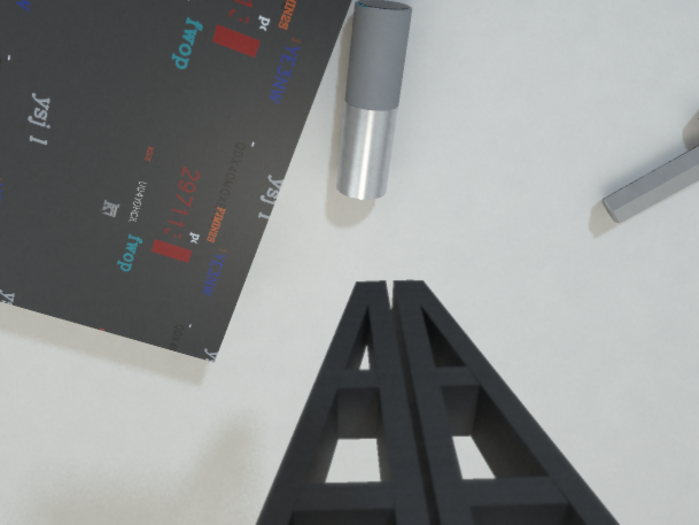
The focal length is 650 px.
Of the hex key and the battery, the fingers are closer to the battery.
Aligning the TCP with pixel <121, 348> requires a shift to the left.
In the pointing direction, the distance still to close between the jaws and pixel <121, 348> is 0.091 meters.
